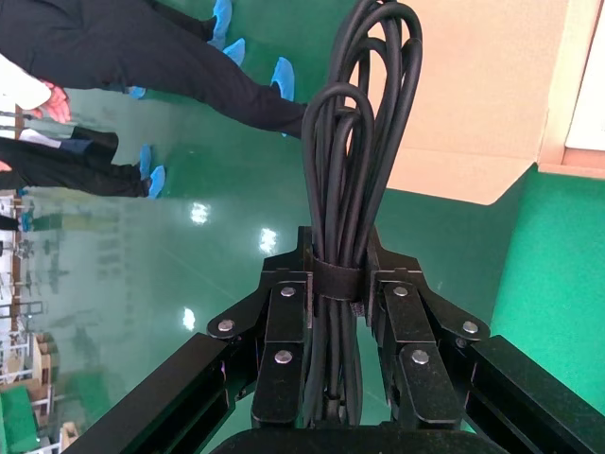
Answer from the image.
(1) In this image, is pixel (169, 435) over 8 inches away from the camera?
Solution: No.
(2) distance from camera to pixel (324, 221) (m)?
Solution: About 0.147 metres.
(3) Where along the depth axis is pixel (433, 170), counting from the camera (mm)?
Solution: About 436 millimetres.
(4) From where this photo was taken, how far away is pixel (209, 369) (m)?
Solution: About 0.095 metres.
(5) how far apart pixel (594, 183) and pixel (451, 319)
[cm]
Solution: About 32.9 centimetres.
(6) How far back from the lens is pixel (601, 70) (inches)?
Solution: About 13.4 inches.
